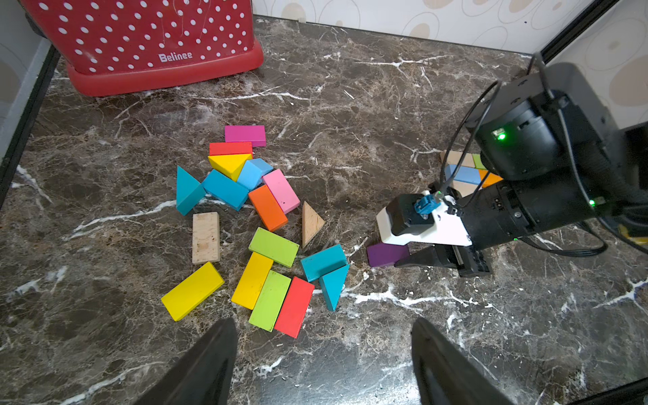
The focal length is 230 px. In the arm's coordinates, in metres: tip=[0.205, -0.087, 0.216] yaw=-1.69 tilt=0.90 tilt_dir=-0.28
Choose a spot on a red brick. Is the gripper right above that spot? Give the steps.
Red brick: pixel (294, 306)
Going straight down, the gripper lands at: (289, 317)
Error right in the image ≈ 0.006 m
Error up in the image ≈ 0.012 m
Image right, in the arm's axes = (cos(yaw), sin(yaw)) = (cos(-1.69), sin(-1.69)) = (-0.119, -0.993)
Image up, in the arm's axes = (-sin(yaw), cos(yaw)) = (0.993, -0.119)
Move = error right × image right + error up × image up = 0.006 × (-0.119, -0.993) + 0.012 × (0.993, -0.119) = (0.011, -0.007) m
Goal = tip + move = (0.205, -0.087) + (0.011, -0.007) = (0.216, -0.094) m
Distance to move = √(0.011² + (-0.007)²) = 0.013 m
Lined up (within 0.02 m)? 0.013 < 0.02, so yes
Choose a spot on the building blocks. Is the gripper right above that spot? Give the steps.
Building blocks: pixel (269, 206)
Going straight down, the gripper lands at: (289, 317)
Error right in the image ≈ -0.036 m
Error up in the image ≈ 0.132 m
Image right, in the arm's axes = (cos(yaw), sin(yaw)) = (cos(-1.69), sin(-1.69)) = (-0.119, -0.993)
Image up, in the arm's axes = (-sin(yaw), cos(yaw)) = (0.993, -0.119)
Move = error right × image right + error up × image up = -0.036 × (-0.119, -0.993) + 0.132 × (0.993, -0.119) = (0.135, 0.020) m
Goal = tip + move = (0.205, -0.087) + (0.135, 0.020) = (0.340, -0.067) m
Distance to move = √(0.135² + 0.020²) = 0.136 m
Lined up (within 0.02 m)? 0.136 ≥ 0.02, so no
